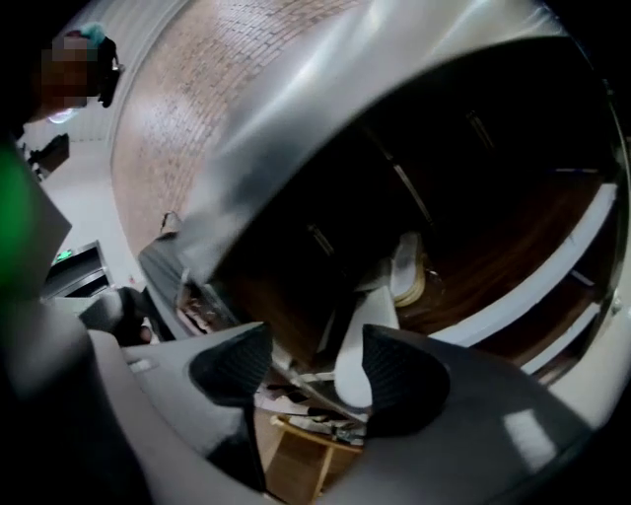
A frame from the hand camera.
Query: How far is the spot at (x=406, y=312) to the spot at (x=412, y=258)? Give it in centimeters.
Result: Straight line: 11.7 centimeters.
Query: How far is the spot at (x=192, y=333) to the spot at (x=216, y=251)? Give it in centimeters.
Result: Straight line: 47.9 centimeters.
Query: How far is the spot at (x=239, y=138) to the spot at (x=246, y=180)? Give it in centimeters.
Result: Straight line: 3.3 centimeters.
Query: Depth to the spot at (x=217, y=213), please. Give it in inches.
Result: I'd say 4.6 inches.
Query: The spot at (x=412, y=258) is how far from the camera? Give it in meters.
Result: 0.275 meters or so.
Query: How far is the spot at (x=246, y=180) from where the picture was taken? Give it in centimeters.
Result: 9.8 centimeters or so.
